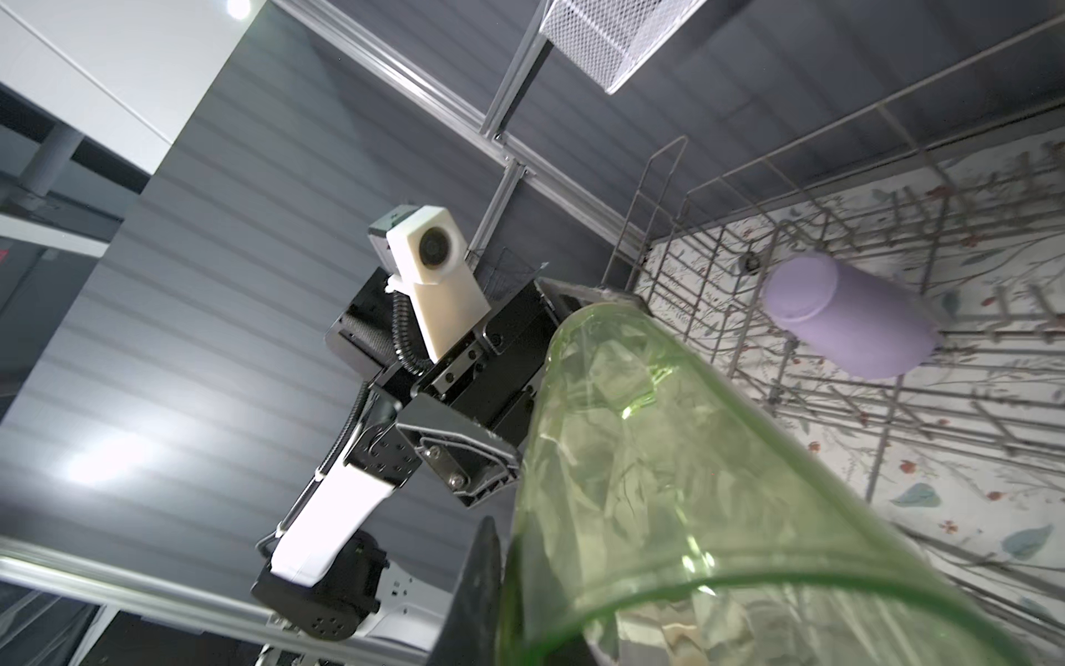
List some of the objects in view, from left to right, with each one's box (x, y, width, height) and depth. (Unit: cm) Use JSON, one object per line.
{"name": "white mesh basket", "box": [540, 0, 166, 94], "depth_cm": 37.9}
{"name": "purple cup", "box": [763, 252, 176, 127], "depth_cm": 29.9}

